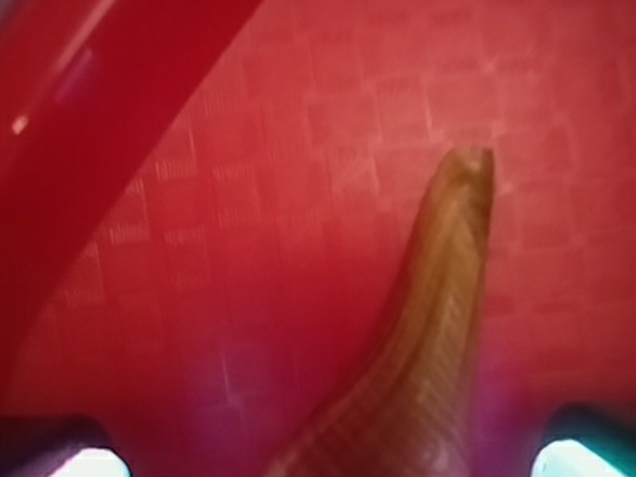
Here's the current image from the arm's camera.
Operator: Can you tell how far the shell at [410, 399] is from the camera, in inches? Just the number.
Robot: 2.8
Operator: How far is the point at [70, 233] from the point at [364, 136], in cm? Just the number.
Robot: 4.7
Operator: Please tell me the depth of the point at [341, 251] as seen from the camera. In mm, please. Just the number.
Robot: 77
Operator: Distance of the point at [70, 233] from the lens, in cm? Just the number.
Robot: 8.0
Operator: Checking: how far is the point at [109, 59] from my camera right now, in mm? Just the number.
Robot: 78
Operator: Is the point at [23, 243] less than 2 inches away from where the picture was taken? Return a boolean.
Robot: False
